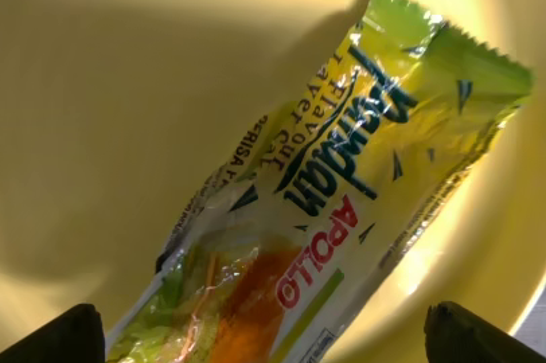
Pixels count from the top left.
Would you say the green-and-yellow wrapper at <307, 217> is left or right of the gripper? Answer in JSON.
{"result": "right"}
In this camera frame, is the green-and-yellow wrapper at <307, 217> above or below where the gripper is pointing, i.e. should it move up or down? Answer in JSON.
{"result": "up"}
